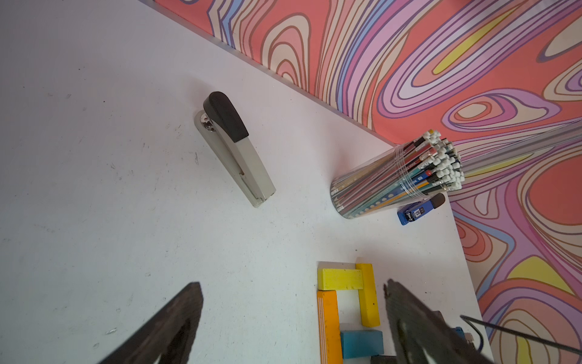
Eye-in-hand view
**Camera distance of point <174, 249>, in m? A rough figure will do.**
0.23m

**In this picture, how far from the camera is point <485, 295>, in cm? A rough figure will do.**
61cm

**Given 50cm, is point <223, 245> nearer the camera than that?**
Yep

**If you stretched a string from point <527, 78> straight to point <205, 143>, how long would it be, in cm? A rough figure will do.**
66cm

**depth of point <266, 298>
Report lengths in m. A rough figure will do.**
0.26m

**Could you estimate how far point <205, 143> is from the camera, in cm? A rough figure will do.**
28cm

